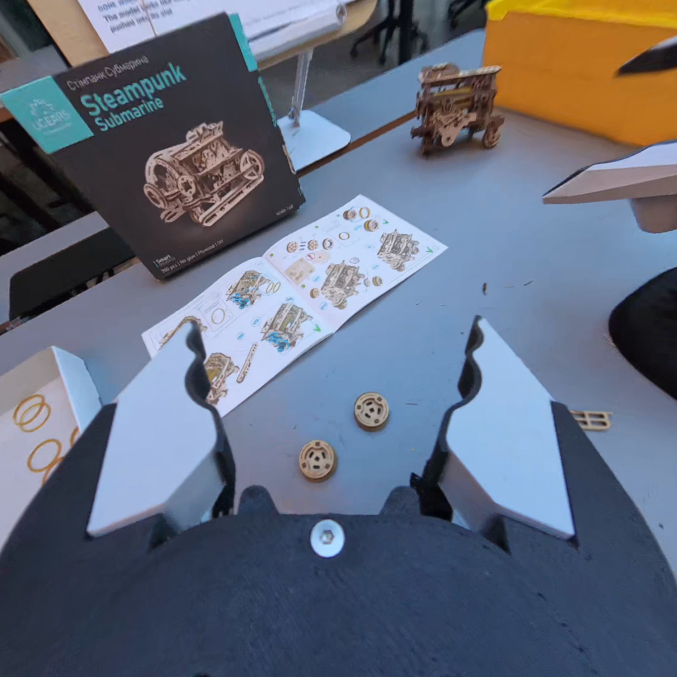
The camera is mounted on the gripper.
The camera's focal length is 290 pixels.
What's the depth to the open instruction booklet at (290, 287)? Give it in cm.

approx. 31cm

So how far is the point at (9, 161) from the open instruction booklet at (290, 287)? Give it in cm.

approx. 383cm

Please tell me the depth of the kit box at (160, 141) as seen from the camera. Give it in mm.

approx. 266mm

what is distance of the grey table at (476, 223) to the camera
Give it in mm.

approx. 315mm

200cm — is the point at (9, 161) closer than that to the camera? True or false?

false

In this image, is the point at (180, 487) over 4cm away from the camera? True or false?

true

